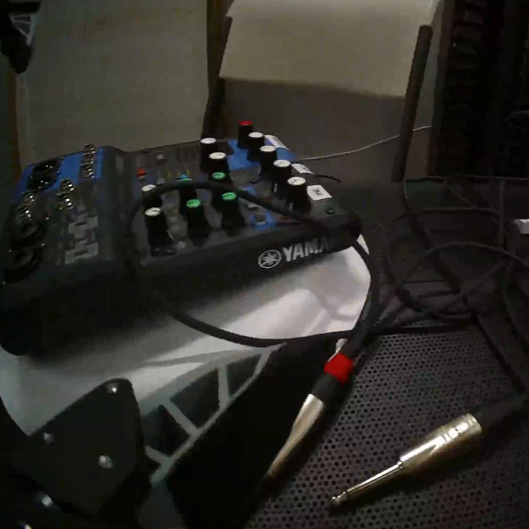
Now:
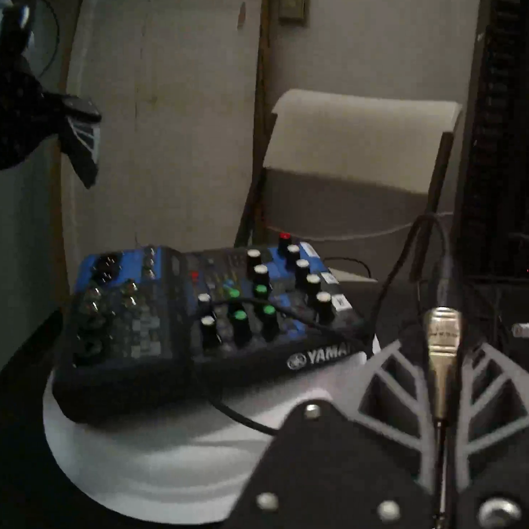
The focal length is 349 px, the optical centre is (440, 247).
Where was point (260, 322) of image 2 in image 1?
[219, 213]
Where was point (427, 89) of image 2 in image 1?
out of view
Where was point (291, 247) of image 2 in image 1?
[253, 134]
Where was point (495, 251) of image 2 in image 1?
[476, 167]
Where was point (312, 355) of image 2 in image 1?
[288, 251]
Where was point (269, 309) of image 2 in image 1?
[229, 195]
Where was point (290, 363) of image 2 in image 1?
[262, 262]
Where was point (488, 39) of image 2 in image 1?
out of view
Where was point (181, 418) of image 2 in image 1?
[135, 337]
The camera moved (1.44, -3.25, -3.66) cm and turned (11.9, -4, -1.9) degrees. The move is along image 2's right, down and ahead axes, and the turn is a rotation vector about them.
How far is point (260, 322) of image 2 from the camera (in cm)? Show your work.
In image 1: (219, 213)
Lens distortion: too large to triangulate
Estimated depth ≈ 21.9 cm
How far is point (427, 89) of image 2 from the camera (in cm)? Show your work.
In image 1: out of view, so can't triangulate
Estimated depth ≈ 105.4 cm
